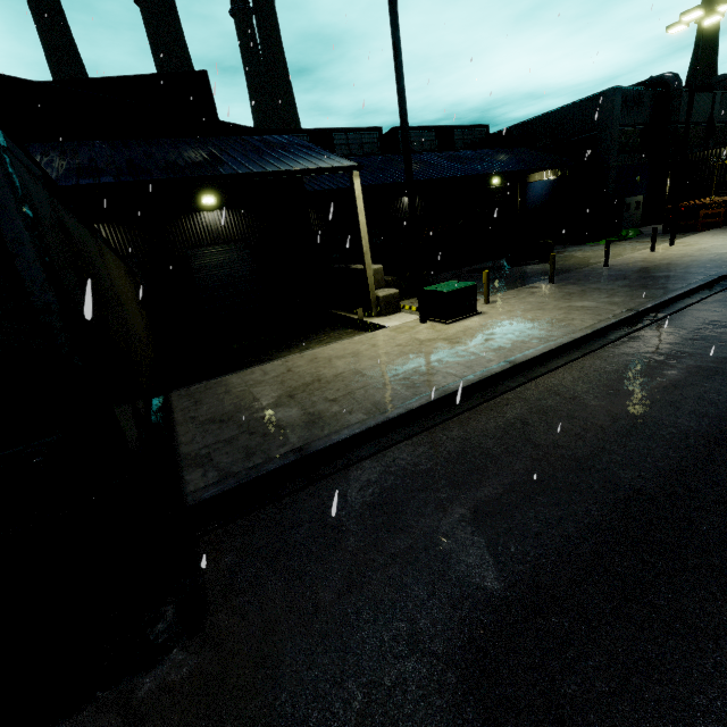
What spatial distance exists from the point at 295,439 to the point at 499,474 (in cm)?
336

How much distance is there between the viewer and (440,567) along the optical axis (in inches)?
155

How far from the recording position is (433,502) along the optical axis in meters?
4.84

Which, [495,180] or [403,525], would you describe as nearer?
[403,525]

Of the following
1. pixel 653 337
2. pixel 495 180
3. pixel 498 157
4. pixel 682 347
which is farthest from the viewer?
pixel 495 180

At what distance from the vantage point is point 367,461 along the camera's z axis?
591cm

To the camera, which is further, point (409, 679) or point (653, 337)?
point (653, 337)

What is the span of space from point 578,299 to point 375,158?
19.2 meters

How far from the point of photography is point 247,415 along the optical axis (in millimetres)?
7617

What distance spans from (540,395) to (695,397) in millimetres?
2410

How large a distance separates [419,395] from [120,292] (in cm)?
594

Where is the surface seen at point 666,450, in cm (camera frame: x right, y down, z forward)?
(425, 122, 510)

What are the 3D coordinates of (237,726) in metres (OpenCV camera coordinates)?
(-1.00, 2.88, 2.88)

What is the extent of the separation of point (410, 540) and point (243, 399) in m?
5.46

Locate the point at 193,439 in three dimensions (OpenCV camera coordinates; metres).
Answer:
(-3.26, 1.45, 6.98)

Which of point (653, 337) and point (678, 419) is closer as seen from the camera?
point (678, 419)

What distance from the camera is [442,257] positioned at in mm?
24062

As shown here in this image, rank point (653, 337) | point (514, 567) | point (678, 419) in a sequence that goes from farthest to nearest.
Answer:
point (653, 337) > point (678, 419) > point (514, 567)

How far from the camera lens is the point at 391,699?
2898 mm

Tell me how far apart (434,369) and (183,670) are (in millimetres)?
6592

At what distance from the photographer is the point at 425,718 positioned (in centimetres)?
276

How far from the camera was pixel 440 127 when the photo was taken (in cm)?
3150

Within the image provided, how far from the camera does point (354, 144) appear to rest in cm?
2834
